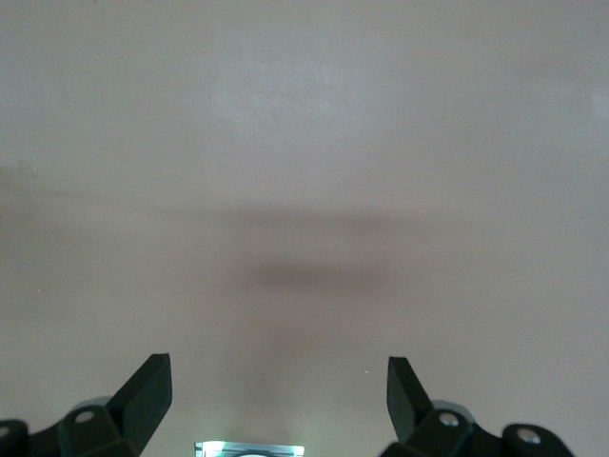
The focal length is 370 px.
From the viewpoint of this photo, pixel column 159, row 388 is 0.139 m away.
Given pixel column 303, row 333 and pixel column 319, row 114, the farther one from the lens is pixel column 303, row 333.
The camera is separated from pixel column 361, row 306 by 0.604 m.
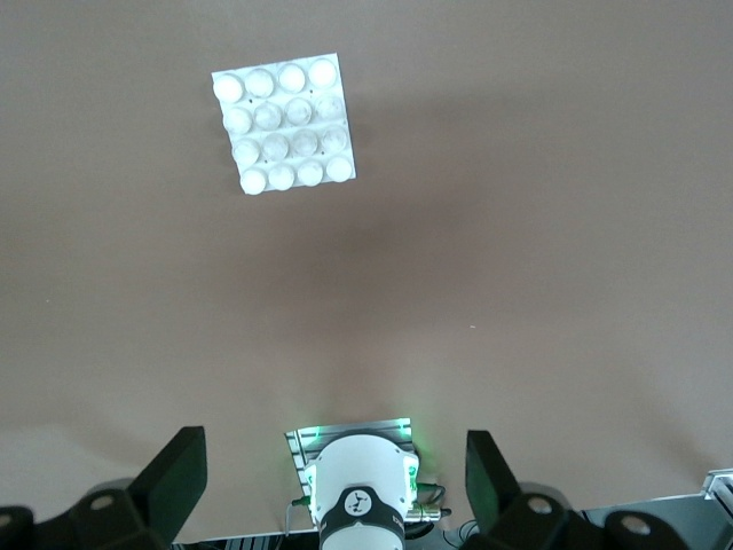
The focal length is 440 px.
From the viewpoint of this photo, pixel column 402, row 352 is 0.625 m away.
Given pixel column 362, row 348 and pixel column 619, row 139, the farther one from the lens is pixel column 362, row 348.
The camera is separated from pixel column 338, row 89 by 0.452 m.
